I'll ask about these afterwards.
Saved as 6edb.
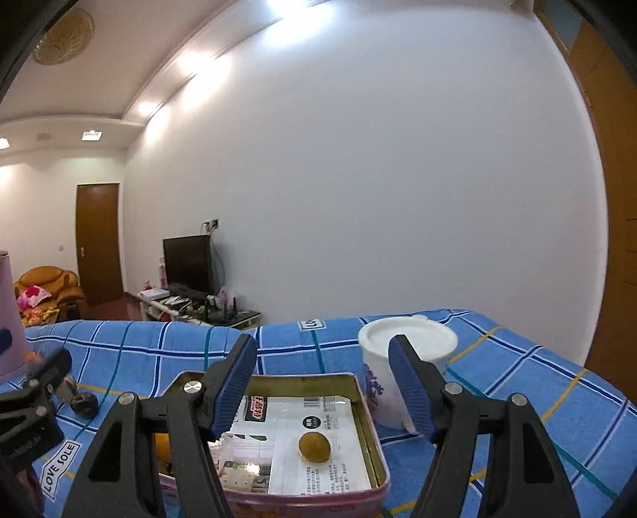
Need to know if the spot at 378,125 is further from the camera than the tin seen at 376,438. yep
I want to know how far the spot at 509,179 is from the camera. ~77.5 centimetres
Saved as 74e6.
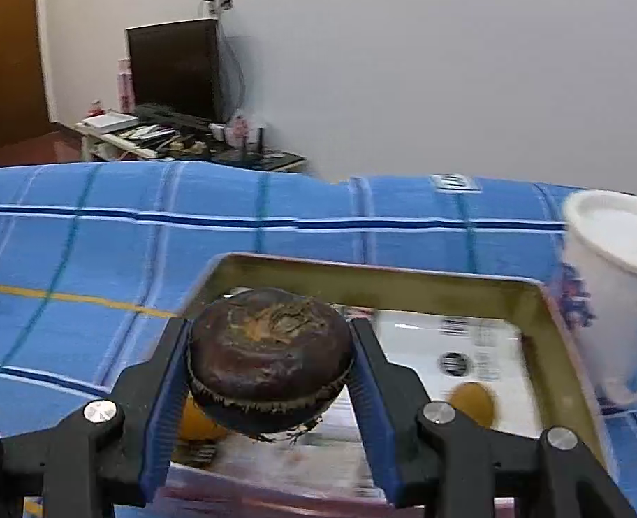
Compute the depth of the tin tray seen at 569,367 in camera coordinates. ~18.3 centimetres
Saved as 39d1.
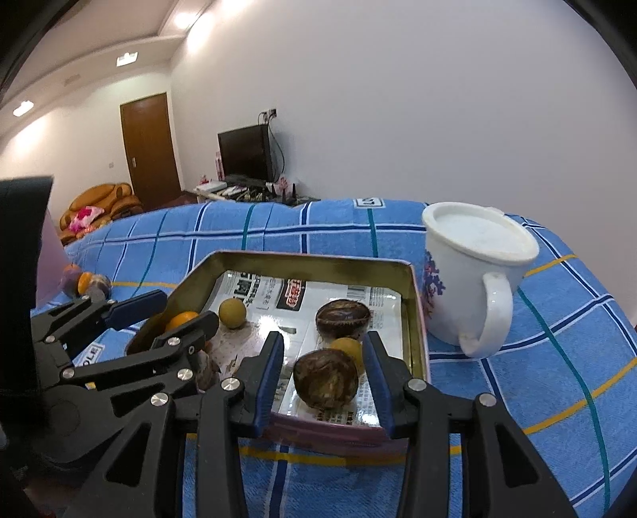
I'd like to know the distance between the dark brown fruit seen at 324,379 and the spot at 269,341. ~4.9 centimetres
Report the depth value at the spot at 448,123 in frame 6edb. ~86.6 centimetres
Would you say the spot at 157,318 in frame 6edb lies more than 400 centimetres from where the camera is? nope
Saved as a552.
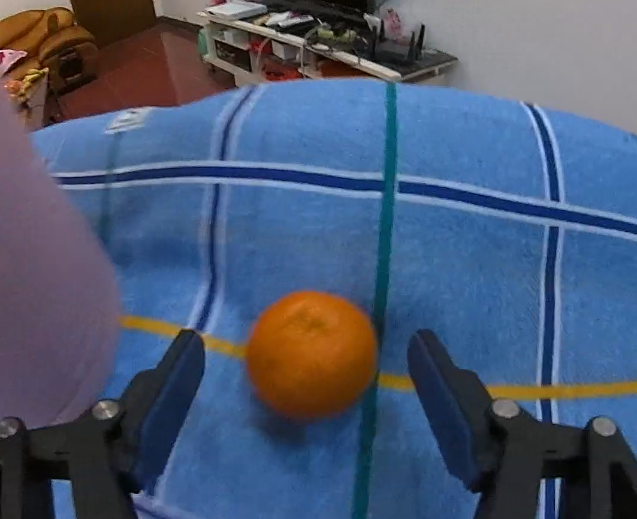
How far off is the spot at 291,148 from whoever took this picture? ~15.7 centimetres
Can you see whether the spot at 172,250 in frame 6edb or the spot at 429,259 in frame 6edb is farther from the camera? the spot at 172,250 in frame 6edb
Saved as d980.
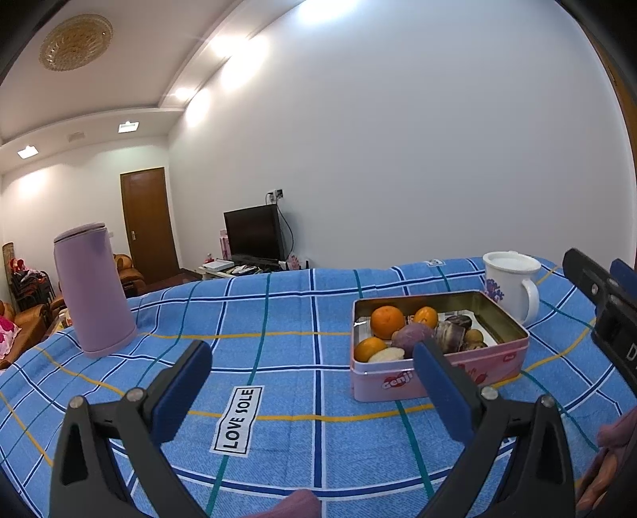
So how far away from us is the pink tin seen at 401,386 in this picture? ~20.1 centimetres
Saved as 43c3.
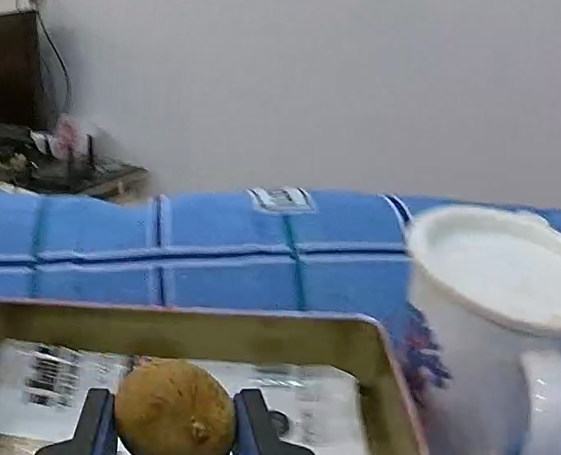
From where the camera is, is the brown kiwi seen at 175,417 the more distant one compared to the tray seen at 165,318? nope
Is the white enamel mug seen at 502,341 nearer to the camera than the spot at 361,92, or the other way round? the white enamel mug seen at 502,341
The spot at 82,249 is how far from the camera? ~28.1 centimetres
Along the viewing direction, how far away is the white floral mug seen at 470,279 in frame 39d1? ~14.0 centimetres
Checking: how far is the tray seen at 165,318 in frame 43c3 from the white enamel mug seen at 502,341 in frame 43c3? ~15.0 centimetres
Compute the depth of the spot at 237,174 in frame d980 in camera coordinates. ~222.6 centimetres
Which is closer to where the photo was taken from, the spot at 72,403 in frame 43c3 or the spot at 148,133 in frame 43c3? the spot at 72,403 in frame 43c3
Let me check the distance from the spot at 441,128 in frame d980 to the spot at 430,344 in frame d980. ~131.3 centimetres
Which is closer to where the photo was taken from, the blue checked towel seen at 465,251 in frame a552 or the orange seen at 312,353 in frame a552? the orange
